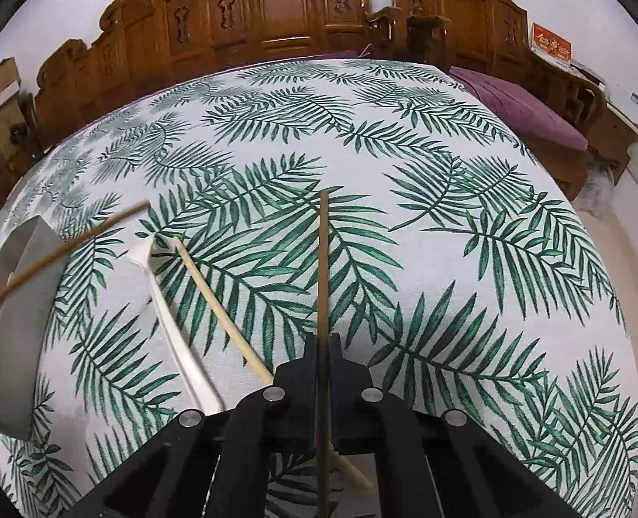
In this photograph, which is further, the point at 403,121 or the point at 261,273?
the point at 403,121

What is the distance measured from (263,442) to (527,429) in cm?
13.7

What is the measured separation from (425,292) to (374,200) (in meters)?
0.078

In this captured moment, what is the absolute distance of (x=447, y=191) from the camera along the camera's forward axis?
0.627 ft

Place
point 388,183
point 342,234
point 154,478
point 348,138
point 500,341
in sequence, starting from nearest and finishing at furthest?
point 154,478 → point 500,341 → point 342,234 → point 388,183 → point 348,138

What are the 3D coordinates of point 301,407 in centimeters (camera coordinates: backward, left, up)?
(-7.4, 0.6, -4.6)

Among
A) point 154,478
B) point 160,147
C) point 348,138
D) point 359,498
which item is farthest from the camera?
point 160,147

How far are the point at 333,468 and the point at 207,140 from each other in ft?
1.034

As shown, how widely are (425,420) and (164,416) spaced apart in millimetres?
128

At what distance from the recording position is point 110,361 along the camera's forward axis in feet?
0.414

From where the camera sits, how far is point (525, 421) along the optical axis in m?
0.092

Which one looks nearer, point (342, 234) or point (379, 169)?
point (342, 234)

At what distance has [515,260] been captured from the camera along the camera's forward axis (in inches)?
5.94

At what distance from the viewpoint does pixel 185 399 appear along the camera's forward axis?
0.376 feet

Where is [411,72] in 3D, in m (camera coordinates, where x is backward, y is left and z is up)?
(-0.398, -0.171, 0.356)

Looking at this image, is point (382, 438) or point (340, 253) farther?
point (340, 253)

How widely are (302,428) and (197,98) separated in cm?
50.0

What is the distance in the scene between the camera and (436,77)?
389 mm

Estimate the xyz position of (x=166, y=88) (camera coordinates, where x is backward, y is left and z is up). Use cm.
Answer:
(-92.0, 70.9, 80.8)

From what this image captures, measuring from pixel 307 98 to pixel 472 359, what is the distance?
0.343 m

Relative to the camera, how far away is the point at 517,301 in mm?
133

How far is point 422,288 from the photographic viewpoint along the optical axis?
5.70 inches

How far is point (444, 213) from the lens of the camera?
0.177 metres
